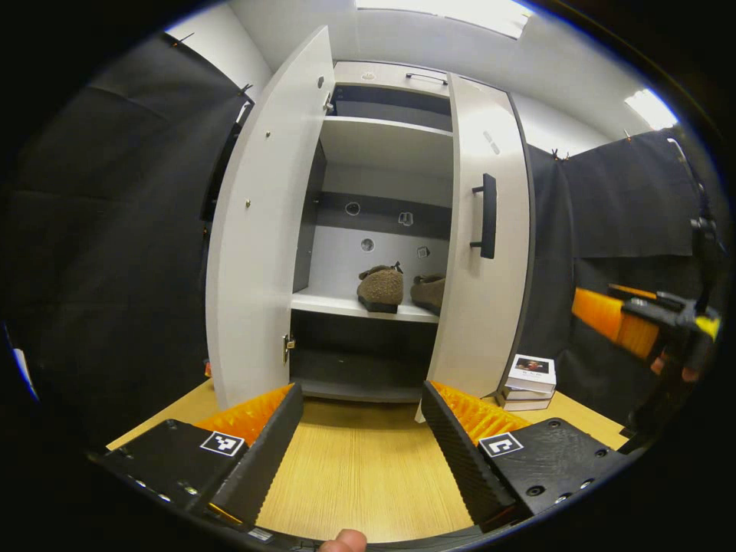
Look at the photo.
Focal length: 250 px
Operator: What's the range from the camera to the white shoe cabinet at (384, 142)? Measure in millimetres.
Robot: 507 mm.
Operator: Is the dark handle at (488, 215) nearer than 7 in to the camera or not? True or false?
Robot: False.
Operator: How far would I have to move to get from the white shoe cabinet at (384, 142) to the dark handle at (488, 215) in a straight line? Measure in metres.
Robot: 0.351 m.
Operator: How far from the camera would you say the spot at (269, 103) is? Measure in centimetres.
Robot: 18.3 cm.
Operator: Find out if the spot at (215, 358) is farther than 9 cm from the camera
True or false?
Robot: True.
